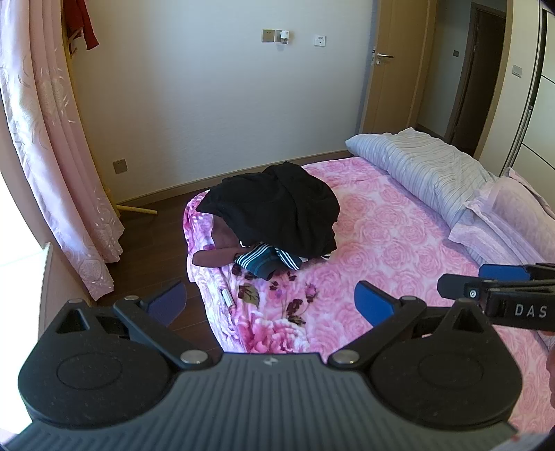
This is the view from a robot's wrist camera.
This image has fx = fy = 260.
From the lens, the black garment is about 640 mm away.
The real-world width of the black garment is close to 357 mm.
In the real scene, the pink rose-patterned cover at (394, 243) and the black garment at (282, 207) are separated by 396 mm, point to point.
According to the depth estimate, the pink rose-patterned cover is 763 mm from the camera.
